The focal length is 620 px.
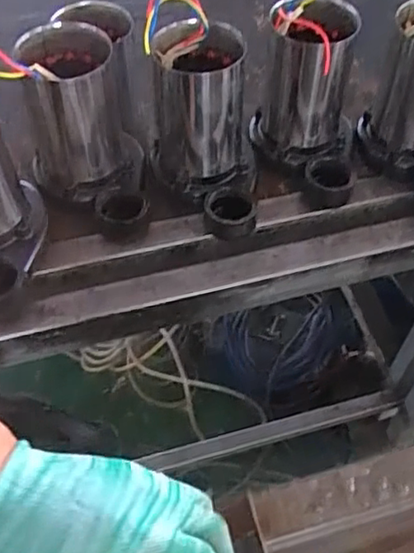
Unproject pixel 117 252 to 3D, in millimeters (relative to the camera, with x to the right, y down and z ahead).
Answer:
(-94, -25, 650)

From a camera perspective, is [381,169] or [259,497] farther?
[381,169]

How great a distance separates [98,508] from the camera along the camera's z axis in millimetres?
333

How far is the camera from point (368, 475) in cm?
52.3

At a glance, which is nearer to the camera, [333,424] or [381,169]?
[381,169]

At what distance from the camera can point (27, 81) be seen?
55.1 cm

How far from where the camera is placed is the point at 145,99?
0.79m

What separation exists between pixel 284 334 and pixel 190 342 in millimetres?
207

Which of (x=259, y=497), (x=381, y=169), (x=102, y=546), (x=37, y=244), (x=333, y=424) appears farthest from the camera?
(x=333, y=424)

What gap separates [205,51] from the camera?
0.62 m

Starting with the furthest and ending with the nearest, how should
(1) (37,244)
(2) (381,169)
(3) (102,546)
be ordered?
1. (2) (381,169)
2. (1) (37,244)
3. (3) (102,546)

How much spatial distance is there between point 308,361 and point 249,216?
72.7cm

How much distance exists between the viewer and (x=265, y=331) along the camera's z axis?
1332 millimetres

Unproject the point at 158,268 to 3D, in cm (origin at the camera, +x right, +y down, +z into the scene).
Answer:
(-5.0, -0.8, 64.4)

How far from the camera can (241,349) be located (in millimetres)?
1347

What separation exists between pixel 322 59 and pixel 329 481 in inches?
15.50

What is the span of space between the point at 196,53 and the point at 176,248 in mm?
202

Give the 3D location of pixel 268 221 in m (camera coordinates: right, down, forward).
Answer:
(0.067, -0.060, 0.669)

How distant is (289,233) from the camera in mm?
683

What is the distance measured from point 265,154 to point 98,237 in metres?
0.22

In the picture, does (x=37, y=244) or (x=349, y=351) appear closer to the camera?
(x=37, y=244)

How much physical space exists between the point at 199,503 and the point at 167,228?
1.143 ft

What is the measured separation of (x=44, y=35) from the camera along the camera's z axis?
0.59 metres
